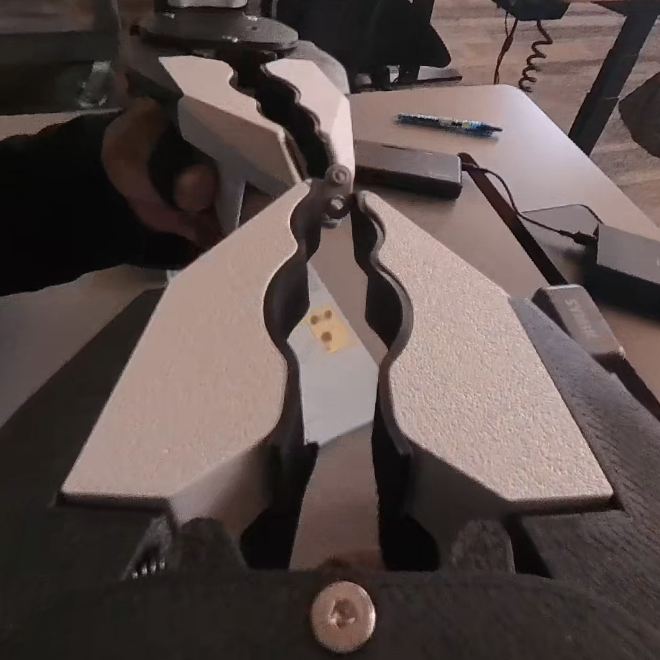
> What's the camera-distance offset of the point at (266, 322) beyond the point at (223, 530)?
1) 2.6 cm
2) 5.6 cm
1
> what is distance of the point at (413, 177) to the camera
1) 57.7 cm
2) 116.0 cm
1
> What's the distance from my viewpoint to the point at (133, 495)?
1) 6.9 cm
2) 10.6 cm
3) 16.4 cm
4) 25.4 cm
1
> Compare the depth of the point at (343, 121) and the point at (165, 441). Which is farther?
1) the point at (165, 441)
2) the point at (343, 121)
2
